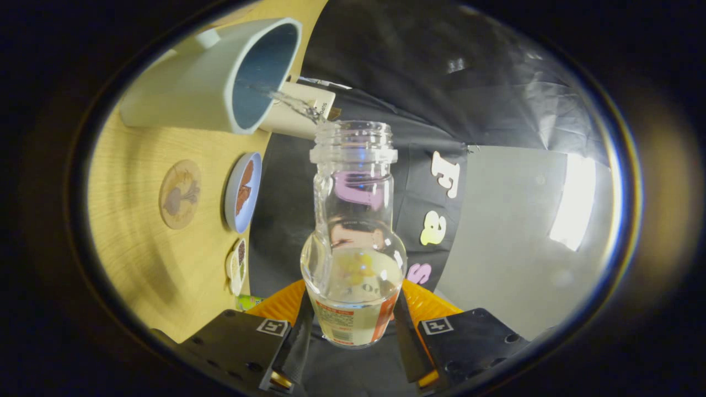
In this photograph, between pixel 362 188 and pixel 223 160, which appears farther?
pixel 223 160

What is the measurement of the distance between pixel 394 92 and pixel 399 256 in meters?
0.987

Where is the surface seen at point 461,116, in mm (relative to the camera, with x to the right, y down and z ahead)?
(635, -619, 838)

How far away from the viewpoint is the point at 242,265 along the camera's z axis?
402 millimetres

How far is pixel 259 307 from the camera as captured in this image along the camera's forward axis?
0.083 meters

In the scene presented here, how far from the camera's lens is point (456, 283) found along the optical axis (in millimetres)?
1350

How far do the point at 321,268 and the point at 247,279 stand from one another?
25.72 inches

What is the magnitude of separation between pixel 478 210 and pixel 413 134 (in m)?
0.943

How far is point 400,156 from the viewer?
1018mm

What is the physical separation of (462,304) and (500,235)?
31.99 inches

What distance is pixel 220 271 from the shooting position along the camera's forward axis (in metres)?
0.279

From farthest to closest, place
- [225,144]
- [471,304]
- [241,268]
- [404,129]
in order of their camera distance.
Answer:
[471,304] > [404,129] > [241,268] > [225,144]

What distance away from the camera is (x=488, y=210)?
1.261 m

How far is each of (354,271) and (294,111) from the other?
368 millimetres

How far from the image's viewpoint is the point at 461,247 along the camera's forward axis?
1391 mm

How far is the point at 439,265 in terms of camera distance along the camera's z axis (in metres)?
1.274

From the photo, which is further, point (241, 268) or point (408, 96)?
point (408, 96)

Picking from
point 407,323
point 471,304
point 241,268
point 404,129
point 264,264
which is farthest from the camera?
point 471,304

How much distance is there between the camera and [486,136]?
97.7 centimetres

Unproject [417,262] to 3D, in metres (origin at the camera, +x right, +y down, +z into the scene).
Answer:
(0.411, 0.453, 1.142)

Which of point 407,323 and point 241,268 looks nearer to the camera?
point 407,323

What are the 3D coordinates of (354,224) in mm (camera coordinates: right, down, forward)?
(-2, 10, 85)
